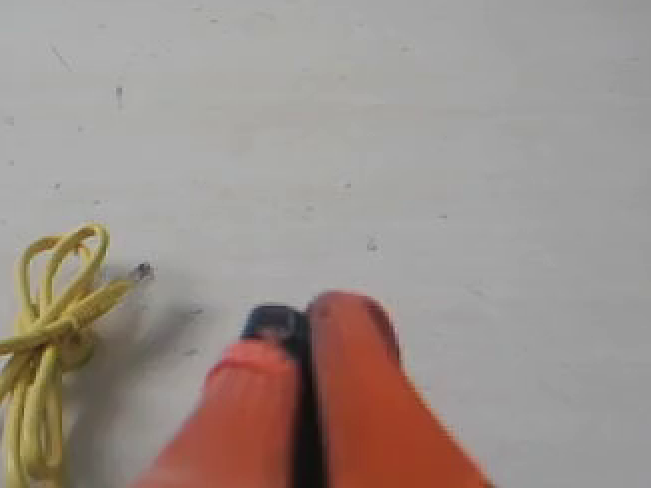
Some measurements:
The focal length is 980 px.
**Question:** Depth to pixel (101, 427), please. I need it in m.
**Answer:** Estimated at 0.354 meters.

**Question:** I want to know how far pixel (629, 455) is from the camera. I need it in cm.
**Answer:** 35.0 centimeters.

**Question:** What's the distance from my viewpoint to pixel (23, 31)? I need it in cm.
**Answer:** Estimated at 58.2 centimeters.

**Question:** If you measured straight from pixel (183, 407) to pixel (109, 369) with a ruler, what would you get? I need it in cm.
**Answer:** That's roughly 3.4 centimeters.

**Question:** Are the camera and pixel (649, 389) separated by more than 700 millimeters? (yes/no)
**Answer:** No.

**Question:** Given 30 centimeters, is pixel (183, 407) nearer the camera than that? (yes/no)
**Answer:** No.

